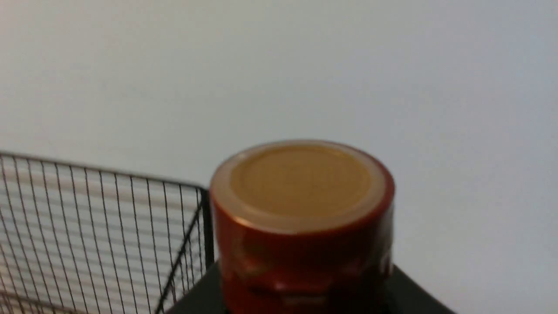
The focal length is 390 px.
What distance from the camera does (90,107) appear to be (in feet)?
1.225

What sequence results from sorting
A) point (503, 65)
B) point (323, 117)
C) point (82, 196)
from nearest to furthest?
1. point (503, 65)
2. point (323, 117)
3. point (82, 196)

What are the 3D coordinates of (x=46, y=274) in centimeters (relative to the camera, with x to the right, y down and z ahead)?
(-29.7, 13.5, 48.9)

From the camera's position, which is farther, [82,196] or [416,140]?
[82,196]

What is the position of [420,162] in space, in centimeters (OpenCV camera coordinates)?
(10.9, -0.2, 32.4)

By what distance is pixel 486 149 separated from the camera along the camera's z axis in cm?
30.9

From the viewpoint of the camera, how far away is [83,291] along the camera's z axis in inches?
19.19

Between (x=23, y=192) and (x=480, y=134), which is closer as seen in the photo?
(x=480, y=134)

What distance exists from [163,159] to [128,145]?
0.037 metres

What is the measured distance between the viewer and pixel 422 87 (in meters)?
0.297

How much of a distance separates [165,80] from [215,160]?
83mm

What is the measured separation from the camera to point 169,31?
31.7 centimetres

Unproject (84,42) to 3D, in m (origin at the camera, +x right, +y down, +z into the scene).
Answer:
(-0.173, -0.104, 0.339)

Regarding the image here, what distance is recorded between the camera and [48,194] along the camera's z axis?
1.465 ft

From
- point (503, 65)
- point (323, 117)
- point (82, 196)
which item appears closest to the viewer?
point (503, 65)

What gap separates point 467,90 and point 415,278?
0.181m

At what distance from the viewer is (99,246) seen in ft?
1.486

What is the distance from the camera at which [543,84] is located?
0.280 meters

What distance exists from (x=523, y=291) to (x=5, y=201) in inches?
21.71

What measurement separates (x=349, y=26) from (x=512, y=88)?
0.412 ft

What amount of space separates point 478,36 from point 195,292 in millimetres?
269

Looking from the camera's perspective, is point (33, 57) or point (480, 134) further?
point (33, 57)

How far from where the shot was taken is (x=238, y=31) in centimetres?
30.6
